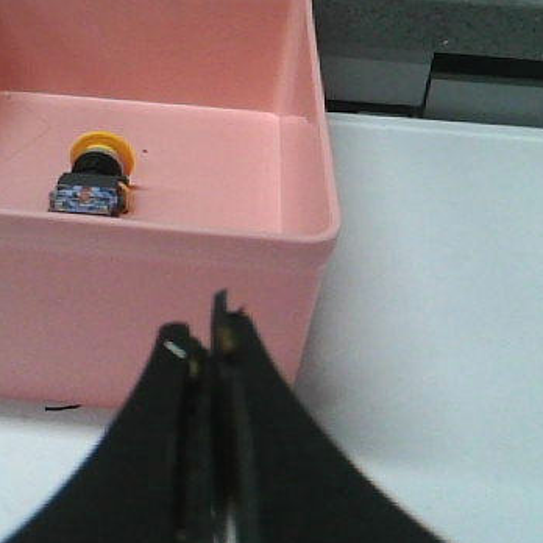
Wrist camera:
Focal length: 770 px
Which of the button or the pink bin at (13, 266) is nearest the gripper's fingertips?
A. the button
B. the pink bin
B. the pink bin
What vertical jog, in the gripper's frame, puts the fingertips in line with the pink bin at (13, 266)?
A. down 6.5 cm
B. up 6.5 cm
A. down 6.5 cm
